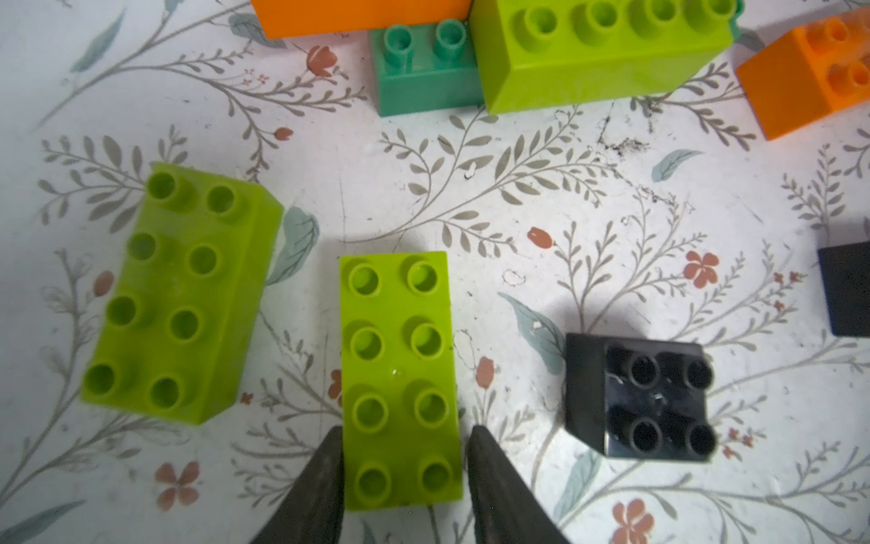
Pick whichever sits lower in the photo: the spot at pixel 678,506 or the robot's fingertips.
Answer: The spot at pixel 678,506.
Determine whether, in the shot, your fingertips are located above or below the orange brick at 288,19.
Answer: Below.
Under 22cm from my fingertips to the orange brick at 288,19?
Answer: Yep
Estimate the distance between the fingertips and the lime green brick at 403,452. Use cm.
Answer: Approximately 1.7cm.
